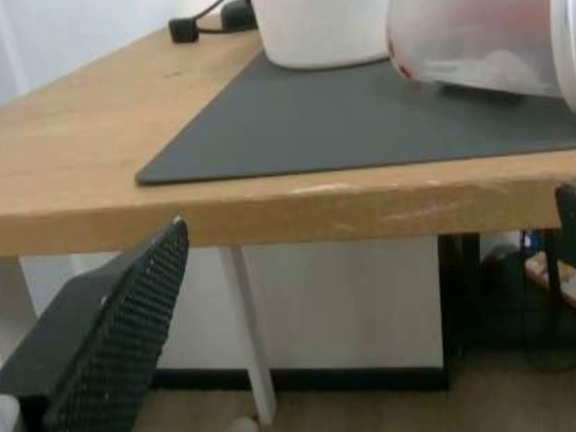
What's the z-distance of the point at (x=200, y=104) from the camera in millimeters?
Answer: 395
Can you measure the point at (x=200, y=104) to the point at (x=457, y=155) in millimeters?
Answer: 240
Guess how far the point at (x=196, y=308) is from the lens. (Unit: millimeters)
Answer: 1205
quick q: the point at (x=457, y=155) farther from cam than the point at (x=427, y=306)? True or false?
Answer: False.
